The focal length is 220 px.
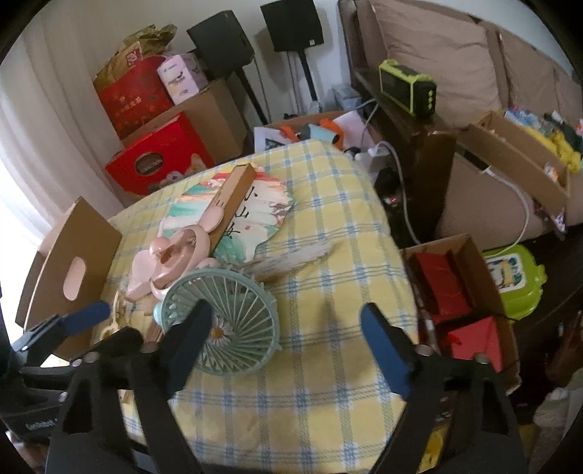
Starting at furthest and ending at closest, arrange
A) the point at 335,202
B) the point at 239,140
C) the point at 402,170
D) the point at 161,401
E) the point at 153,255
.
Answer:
the point at 239,140
the point at 402,170
the point at 335,202
the point at 153,255
the point at 161,401

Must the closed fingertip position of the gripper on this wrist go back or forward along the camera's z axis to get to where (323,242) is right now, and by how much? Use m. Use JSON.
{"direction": "forward", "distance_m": 0.073}

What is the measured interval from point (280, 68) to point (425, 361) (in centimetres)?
106.7

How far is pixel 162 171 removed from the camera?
614 mm

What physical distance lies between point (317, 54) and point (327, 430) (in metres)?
1.134

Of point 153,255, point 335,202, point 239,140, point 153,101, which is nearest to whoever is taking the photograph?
point 153,255

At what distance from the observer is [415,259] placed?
0.387m

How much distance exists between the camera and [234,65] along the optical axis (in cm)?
55.5

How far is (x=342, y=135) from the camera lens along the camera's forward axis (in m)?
0.603

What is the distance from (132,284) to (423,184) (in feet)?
1.658

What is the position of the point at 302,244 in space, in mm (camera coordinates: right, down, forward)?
(15, 3, 216)

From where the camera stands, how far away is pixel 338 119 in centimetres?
63.5

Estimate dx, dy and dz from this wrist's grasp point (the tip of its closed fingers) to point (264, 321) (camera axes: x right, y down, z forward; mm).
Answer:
(-15, 15, 8)

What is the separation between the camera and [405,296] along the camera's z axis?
16.7cm

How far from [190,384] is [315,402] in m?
0.110

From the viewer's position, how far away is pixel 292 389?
0.458 ft

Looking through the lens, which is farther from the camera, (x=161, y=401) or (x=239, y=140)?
(x=239, y=140)

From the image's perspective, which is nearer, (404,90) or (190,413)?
(190,413)

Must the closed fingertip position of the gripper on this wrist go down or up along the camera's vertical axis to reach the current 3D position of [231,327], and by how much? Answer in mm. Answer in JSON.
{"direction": "down", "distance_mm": 19}

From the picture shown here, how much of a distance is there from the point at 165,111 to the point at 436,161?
73.8 cm

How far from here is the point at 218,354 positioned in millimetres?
136

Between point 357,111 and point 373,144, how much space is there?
0.469 feet

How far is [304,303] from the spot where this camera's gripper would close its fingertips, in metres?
0.054

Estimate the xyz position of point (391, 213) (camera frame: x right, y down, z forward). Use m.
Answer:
(0.239, -0.063, 0.471)

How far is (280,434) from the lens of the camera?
0.118 meters

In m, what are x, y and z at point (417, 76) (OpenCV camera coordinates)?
(0.242, -0.306, 0.277)

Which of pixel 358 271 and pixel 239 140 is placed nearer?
pixel 358 271
